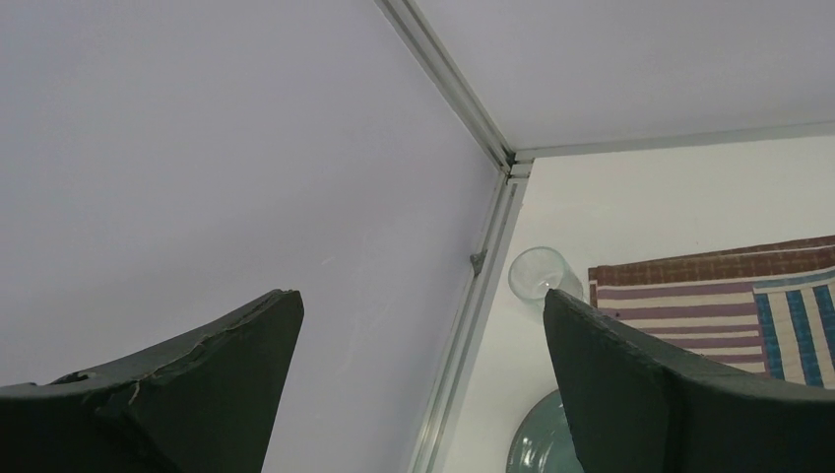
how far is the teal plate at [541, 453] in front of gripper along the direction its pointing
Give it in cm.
4.0 cm

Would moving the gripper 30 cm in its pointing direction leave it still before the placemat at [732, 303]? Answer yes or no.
no

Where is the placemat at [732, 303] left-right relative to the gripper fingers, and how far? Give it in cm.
right: 32.8 cm

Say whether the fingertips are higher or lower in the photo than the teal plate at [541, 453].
higher

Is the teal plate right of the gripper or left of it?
right

